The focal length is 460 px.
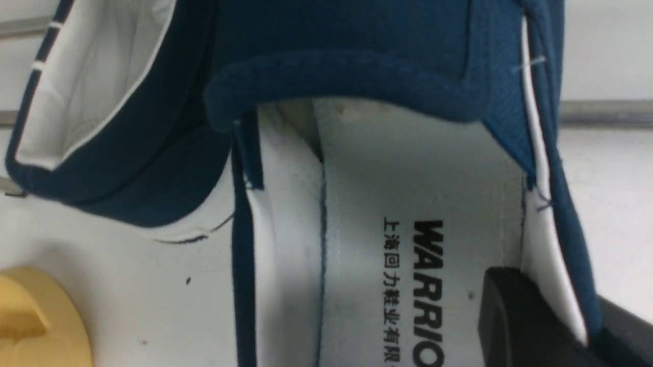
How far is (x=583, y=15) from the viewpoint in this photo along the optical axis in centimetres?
23.4

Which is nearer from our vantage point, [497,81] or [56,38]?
[497,81]

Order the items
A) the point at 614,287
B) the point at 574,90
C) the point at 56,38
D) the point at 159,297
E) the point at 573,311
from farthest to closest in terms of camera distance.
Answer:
1. the point at 159,297
2. the point at 574,90
3. the point at 614,287
4. the point at 56,38
5. the point at 573,311

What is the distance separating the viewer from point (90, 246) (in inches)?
13.93

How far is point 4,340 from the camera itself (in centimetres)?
30.7

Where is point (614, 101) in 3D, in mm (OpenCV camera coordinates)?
(131, -43, 219)

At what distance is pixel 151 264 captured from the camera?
0.322m

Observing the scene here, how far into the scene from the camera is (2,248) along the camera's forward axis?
0.400 meters

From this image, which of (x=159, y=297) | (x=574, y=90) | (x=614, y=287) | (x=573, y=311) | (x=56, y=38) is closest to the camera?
(x=573, y=311)

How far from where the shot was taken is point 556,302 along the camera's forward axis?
0.091m

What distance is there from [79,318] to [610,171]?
34.1 centimetres

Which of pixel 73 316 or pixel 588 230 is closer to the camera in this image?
pixel 588 230

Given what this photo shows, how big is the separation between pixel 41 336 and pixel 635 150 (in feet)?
1.180

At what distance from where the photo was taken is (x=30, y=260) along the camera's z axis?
1.247 ft

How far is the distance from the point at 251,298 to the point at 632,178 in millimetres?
185

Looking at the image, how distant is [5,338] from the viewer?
1.026ft

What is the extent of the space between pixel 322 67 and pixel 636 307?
0.622ft

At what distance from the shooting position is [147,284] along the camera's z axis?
0.319 m

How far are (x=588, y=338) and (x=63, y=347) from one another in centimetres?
32.3

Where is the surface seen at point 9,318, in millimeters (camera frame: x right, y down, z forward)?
(-225, 88, 319)

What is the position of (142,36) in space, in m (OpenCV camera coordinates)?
(-0.076, -0.061, 0.183)
